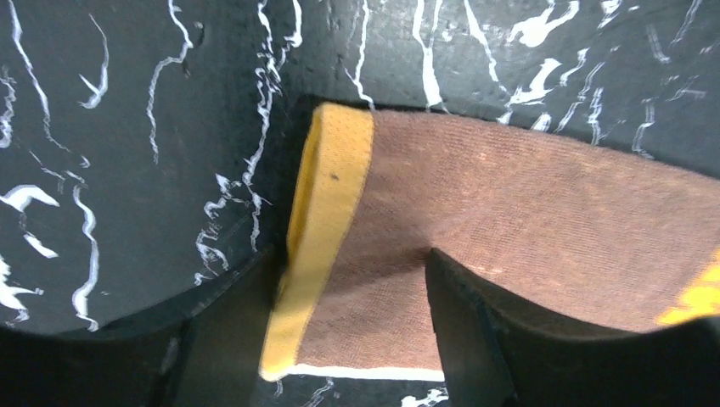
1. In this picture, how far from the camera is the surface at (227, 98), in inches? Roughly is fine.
5 in
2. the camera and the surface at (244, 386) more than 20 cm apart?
no
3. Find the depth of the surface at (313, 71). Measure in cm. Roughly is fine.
12 cm
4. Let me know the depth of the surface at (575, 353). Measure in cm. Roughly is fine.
5 cm
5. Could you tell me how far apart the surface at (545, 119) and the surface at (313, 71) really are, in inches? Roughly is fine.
3 in
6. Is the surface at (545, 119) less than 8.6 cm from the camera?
no
